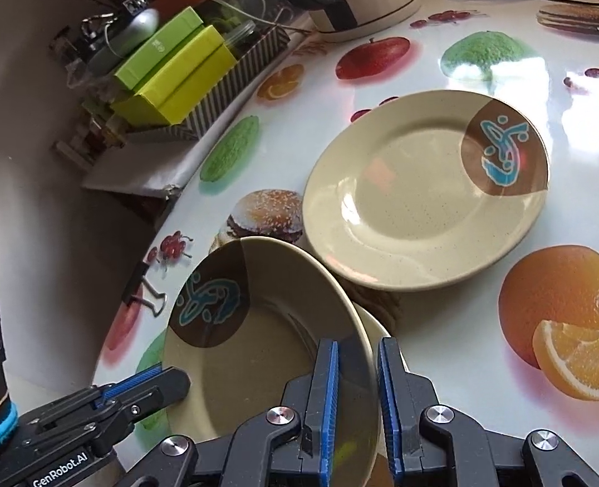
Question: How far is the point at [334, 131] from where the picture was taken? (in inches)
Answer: 10.8 inches

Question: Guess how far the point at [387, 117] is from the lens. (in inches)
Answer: 8.8 inches

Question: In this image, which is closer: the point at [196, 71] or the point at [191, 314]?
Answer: the point at [191, 314]

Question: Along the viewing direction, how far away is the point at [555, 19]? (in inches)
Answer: 8.3 inches

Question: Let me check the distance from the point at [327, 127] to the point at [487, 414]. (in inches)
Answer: 9.7 inches

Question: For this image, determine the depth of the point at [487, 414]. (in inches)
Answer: 4.6 inches

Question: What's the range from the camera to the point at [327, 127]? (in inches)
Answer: 11.1 inches

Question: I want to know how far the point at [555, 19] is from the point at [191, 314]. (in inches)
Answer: 15.9 inches

